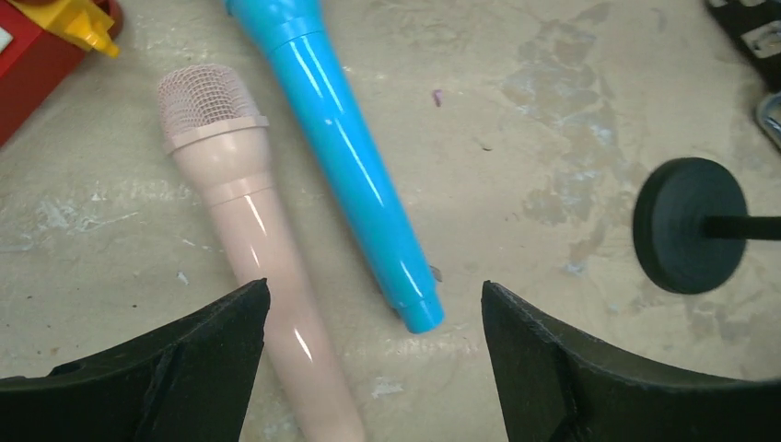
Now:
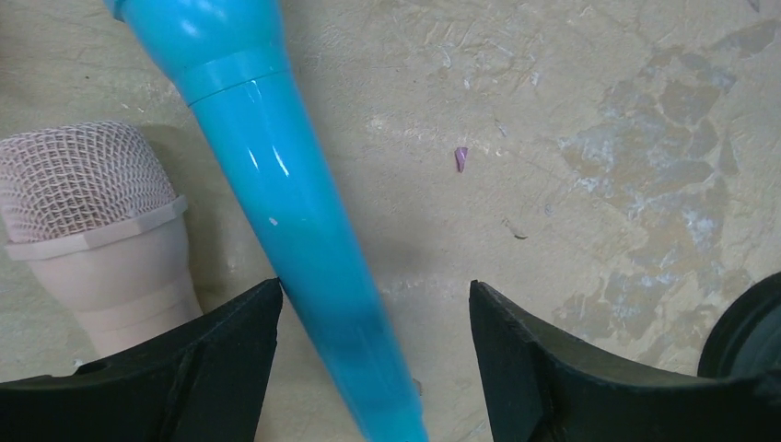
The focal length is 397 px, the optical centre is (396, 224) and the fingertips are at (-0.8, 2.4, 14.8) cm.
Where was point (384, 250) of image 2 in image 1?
[398, 165]
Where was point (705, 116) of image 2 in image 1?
[583, 61]
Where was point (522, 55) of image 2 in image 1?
[463, 30]
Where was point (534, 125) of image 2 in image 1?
[479, 73]
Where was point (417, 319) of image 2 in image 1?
[428, 217]
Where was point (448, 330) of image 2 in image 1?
[451, 224]
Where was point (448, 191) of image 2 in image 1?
[433, 120]
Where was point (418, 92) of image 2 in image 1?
[403, 56]
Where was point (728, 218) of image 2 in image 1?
[618, 127]
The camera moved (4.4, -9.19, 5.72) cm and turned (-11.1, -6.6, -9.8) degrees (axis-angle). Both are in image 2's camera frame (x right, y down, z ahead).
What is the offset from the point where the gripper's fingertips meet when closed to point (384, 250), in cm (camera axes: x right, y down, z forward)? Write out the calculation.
Match in image 1: (398, 165)
Lens distortion: small
With the camera's turn undone = (398, 165) rotated by (11.1, 6.6, 9.8) degrees = (463, 88)
Shift in y = 88 − 250 = -162 px
Pixels from centre = 88 − 224 = -136 px
Depth = (focal length × move down − pixels from centre × move ahead) ÷ shift = (397 × (-9.19) − (-136) × 5.72) ÷ (-162) = (-3648.43 − (-777.92)) ÷ (-162) = -2870.51 ÷ (-162) = 17.7 cm
Right of the camera = (x − centre x) × depth ÷ focal length = (384 − 396) × 17.7 ÷ 397 = -0.5 cm
Down from the camera = (y − centre y) × depth ÷ focal length = (250 − 224) × 17.7 ÷ 397 = 1.2 cm
Offset = (right, down, depth) − fingertips = (-0.5, 1.2, 17.7) − (-0.8, 2.4, 14.8) = (0.3, -1.2, 2.9) cm
If I closed now, would that point be between the fingertips? no
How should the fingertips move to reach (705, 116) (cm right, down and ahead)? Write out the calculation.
Match in image 1: (583, 61)
Lens distortion: small
With the camera's turn undone = (583, 61) rotated by (11.1, 6.6, 9.8) degrees = (704, -8)
Shift in y = -8 − 116 = -124 px
Pixels from centre = -8 − 224 = -232 px
Depth = (focal length × move down − pixels from centre × move ahead) ÷ shift = (397 × (-9.19) − (-232) × 5.72) ÷ (-124) = (-3648.43 − (-1327.04)) ÷ (-124) = -2321.39 ÷ (-124) = 18.7 cm
Right of the camera ≈ 14.8 cm
Down from the camera ≈ -5.2 cm
Offset = (right, down, depth) − fingertips = (14.8, -5.2, 18.7) − (-0.8, 2.4, 14.8) = (15.6, -7.6, 3.9) cm
If I closed now, would that point be between the fingertips? no
